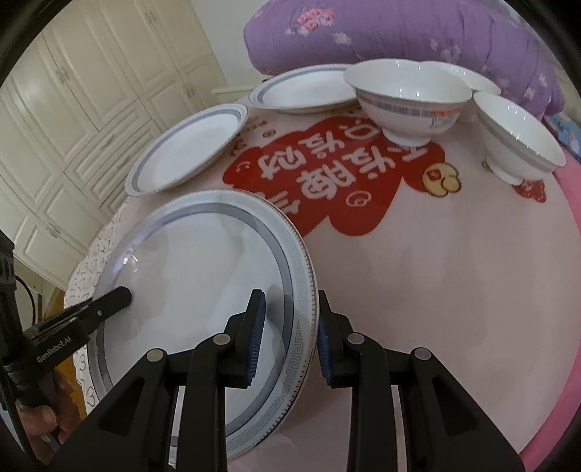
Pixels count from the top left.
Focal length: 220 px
- Tell me whether point (x=443, y=315) is closer to the camera than point (x=415, y=235).
- yes
- Can you tell how far point (x=299, y=207) is from the camera in centimeters? Tell me briefly.
- Depth: 17.6 centimetres.
- Tell me how far into the scene point (x=199, y=101) sits, measured from the camera. Measure in centimeters. Tell me briefly.
- Point (x=199, y=101) sits about 150.1 centimetres away.
- How far is point (x=103, y=309) to point (x=415, y=235) in centimeters? Tell me briefly.
- Best guess: 25.2 centimetres.
- Need to know the nearer one: point (x=305, y=108) or point (x=435, y=243). Tell me briefly.
- point (x=435, y=243)
